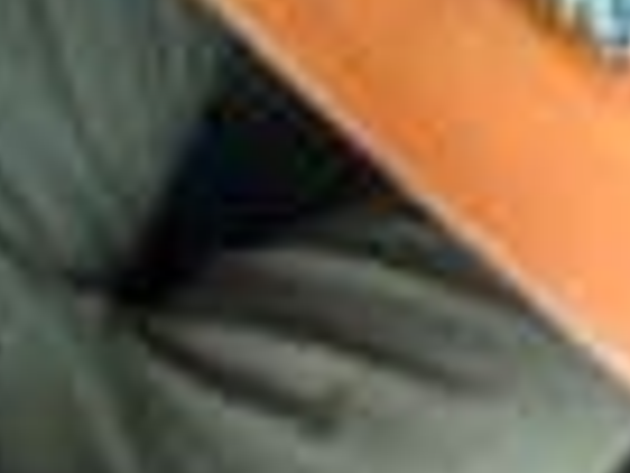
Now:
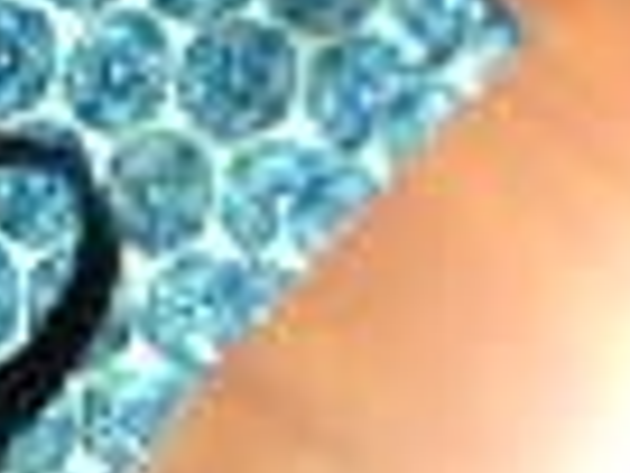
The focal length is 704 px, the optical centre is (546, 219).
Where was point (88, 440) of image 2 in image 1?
out of view
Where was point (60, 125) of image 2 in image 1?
out of view
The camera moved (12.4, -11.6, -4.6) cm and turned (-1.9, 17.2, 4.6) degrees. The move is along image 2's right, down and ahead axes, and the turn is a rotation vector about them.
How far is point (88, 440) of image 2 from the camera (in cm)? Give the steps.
Match in image 1: out of view, so can't triangulate
Depth by eye ≈ 16.3 cm
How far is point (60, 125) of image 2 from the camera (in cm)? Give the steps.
Match in image 1: out of view, so can't triangulate
Depth by eye ≈ 16.0 cm
